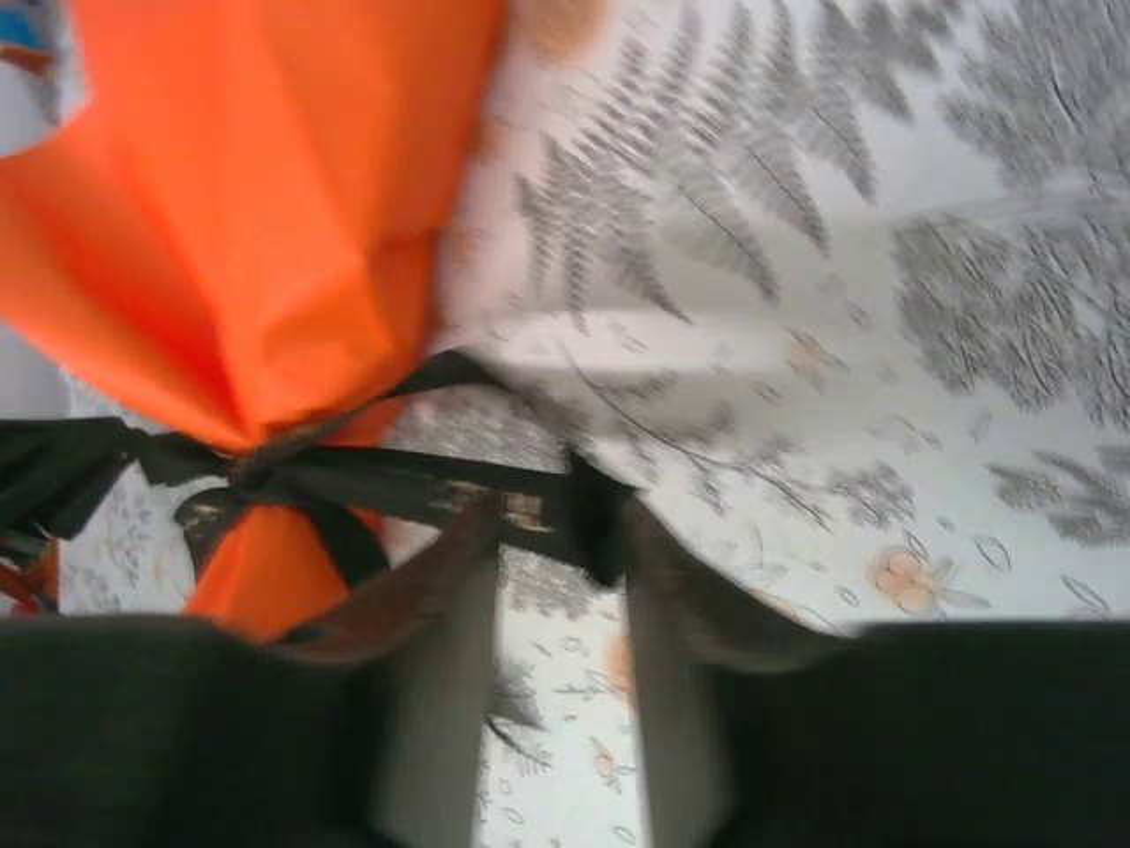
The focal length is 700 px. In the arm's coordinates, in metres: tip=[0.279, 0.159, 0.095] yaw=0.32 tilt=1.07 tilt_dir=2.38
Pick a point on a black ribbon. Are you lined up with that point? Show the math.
Black ribbon: at (60, 467)
Where the gripper would land if it went straight down: (743, 487)
Error right in the picture ≈ -0.372 m
Error up in the picture ≈ -0.005 m (measured in the arm's xy plane; from this camera angle, the point appears above the landing spot)
Picture right, in the arm's axes = (cos(yaw), sin(yaw)) = (cos(0.32), sin(0.32)) = (0.949, 0.315)
Picture up, in the arm's axes = (-sin(yaw), cos(yaw)) = (-0.315, 0.949)
Move = error right · picture right + error up · picture up = -0.372 · (0.949, 0.315) + (-0.005) · (-0.315, 0.949) = (-0.351, -0.122) m
Goal = tip + move = (0.279, 0.159) + (-0.351, -0.122) = (-0.072, 0.037) m
Distance to move = √((-0.351)² + (-0.122)²) = 0.372 m
Lined up (within 0.02 m)? 0.372 ≥ 0.02, so no
